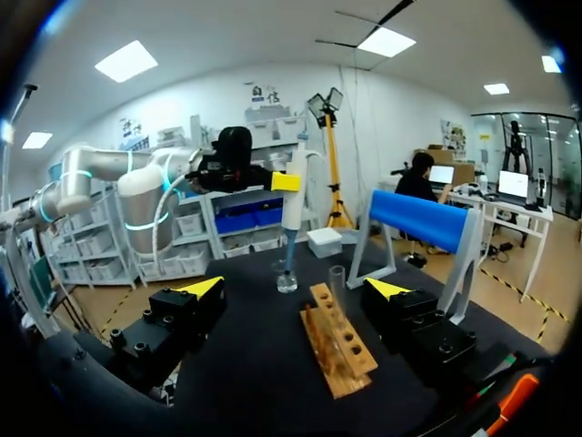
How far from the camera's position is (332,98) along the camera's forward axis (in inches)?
63.10

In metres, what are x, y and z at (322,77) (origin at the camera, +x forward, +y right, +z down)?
(2.284, 0.399, -1.957)

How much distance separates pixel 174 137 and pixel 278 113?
1340 millimetres

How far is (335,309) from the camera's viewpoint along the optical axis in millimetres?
262

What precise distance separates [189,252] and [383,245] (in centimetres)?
237.9

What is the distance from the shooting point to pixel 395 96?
101.94 inches

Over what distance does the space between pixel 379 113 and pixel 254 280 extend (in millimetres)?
3093

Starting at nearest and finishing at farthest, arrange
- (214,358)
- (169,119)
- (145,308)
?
(214,358)
(145,308)
(169,119)

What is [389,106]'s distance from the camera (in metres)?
2.607

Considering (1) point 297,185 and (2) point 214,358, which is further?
(2) point 214,358

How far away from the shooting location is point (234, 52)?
1.633m

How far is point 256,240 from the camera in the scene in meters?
2.215

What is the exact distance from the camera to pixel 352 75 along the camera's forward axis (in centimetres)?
235.8

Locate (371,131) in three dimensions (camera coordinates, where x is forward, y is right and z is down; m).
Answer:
(2.625, 1.185, -1.250)

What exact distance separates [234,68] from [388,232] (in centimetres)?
275.4

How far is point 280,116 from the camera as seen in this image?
2283mm

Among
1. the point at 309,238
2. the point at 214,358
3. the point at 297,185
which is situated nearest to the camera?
the point at 297,185

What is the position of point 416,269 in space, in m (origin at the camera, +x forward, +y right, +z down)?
(0.498, 0.381, 0.178)

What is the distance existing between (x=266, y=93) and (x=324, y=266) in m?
2.392

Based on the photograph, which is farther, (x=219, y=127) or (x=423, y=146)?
(x=423, y=146)

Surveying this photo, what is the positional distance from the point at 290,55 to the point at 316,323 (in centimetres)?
281.1

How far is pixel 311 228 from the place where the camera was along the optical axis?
2.582 m

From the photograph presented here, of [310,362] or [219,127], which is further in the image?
[219,127]
